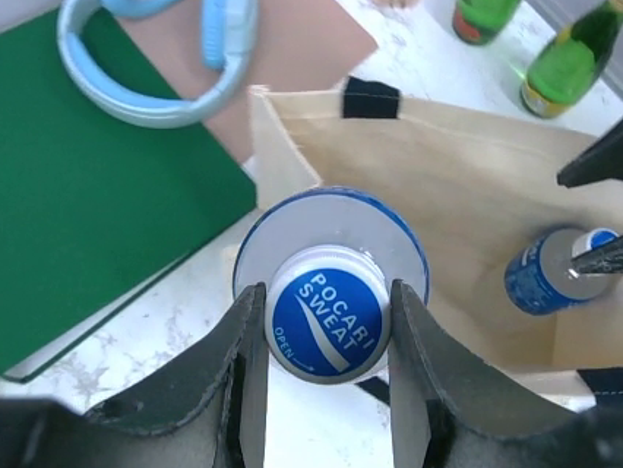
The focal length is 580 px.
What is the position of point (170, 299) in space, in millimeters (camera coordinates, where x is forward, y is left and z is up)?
(577, 140, -64)

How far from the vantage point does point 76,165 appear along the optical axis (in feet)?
1.848

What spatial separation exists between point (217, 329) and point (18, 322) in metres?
0.453

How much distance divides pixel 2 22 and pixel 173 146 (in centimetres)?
22.4

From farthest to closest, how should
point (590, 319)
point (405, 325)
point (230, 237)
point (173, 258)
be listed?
point (230, 237) → point (173, 258) → point (590, 319) → point (405, 325)

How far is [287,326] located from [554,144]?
1.027ft

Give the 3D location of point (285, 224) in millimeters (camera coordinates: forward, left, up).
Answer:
(167, 7, 3)

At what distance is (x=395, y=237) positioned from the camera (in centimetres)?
16.4

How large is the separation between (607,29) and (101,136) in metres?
0.502

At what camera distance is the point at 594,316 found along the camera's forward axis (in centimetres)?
46.9

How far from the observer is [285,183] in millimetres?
407

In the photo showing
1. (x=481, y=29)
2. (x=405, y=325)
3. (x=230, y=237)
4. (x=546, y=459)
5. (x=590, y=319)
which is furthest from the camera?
(x=481, y=29)

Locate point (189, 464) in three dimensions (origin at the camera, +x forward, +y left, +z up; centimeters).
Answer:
(6.7, 1.4, -2.7)

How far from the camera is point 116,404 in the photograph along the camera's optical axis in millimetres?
76

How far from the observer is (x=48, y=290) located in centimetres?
51.2

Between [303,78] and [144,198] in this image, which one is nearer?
[144,198]

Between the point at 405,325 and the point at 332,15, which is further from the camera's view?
the point at 332,15

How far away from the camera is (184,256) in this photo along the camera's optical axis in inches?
22.23

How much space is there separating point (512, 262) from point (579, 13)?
45.2cm

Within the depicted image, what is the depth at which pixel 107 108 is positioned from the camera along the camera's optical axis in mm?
576

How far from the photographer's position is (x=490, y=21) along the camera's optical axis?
0.636m

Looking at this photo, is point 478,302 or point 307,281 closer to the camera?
point 307,281

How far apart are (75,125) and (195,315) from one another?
225mm
